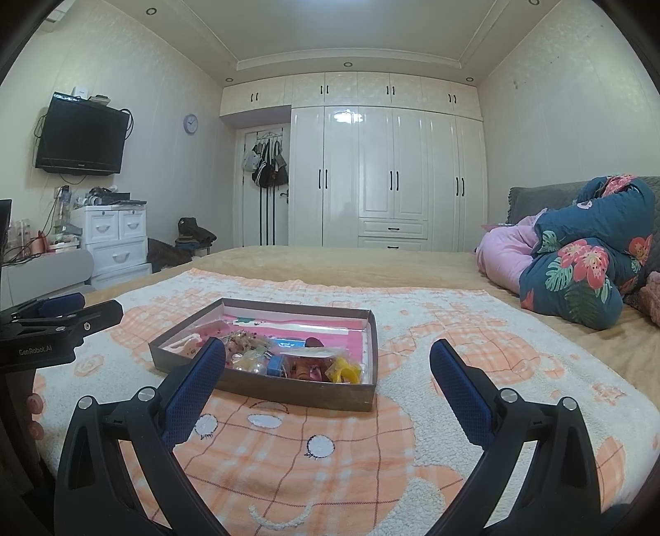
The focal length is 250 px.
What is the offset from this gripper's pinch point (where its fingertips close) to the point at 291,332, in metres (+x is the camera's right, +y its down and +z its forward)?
(-0.065, 0.072, 0.308)

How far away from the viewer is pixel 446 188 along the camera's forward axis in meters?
2.579

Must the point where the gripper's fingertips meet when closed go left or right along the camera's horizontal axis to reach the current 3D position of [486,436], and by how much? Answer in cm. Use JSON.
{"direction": "right", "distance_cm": 4.8}

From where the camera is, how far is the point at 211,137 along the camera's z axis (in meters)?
2.626

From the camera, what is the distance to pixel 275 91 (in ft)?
8.385

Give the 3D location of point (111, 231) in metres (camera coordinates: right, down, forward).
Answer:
(-1.355, -0.252, 1.146)

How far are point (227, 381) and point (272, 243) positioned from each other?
10.941 ft

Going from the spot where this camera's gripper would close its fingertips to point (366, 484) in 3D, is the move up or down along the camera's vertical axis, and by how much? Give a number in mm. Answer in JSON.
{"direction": "down", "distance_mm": 129}

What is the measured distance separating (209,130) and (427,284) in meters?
3.086

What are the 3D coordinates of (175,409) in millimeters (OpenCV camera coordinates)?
(-48, 44, 61)

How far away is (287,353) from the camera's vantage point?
0.287m

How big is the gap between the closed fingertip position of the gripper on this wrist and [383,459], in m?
0.140

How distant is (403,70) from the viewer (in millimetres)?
2261

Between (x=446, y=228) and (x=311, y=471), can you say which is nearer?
(x=311, y=471)

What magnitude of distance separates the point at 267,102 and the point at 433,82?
2.112 metres

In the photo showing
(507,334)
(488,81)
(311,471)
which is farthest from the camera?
(488,81)

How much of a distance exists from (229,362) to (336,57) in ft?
10.388

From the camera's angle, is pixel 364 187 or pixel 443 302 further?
pixel 364 187

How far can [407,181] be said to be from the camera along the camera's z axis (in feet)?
8.627

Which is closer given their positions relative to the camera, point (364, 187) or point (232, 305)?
point (232, 305)

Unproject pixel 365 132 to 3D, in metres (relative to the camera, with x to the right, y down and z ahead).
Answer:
(0.431, -1.585, 2.576)

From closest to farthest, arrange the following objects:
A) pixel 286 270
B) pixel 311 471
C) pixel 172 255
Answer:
pixel 311 471, pixel 286 270, pixel 172 255

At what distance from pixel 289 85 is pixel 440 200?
2322 mm

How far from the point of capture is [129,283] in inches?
25.99

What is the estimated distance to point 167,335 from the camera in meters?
0.321

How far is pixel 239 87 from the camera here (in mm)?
2579

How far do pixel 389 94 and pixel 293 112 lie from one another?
1.178 meters
